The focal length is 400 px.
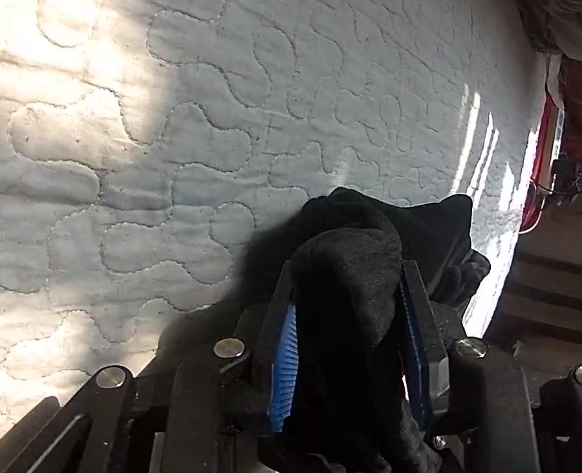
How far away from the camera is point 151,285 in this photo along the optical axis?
10.3 cm

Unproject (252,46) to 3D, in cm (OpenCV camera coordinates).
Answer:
(-1.3, -5.5, 10.7)

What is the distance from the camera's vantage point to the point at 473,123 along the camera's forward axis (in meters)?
0.28

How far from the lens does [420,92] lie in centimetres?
19.6

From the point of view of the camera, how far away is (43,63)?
65 millimetres

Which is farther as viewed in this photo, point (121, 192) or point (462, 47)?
point (462, 47)

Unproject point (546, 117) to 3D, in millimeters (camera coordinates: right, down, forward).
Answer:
(606, -267, 777)

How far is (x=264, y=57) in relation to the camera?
111 mm

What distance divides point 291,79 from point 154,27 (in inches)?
2.10

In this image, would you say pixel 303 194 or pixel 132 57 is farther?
pixel 303 194

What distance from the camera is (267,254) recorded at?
136 millimetres

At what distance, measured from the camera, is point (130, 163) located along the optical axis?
90mm

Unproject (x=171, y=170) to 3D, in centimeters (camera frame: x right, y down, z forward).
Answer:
(-3.1, -1.6, 9.9)

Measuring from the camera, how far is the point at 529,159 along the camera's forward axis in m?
0.60

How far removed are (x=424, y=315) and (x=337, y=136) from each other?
0.270ft

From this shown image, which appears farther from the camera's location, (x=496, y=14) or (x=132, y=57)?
(x=496, y=14)

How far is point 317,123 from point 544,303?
110.28 inches

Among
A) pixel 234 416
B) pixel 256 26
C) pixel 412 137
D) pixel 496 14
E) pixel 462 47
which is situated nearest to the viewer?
pixel 234 416

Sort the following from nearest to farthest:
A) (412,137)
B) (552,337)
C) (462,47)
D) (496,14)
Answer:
(412,137) < (462,47) < (496,14) < (552,337)

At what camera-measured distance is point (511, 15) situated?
0.35 m

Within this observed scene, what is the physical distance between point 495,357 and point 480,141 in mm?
288

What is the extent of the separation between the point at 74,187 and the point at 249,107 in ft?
0.19
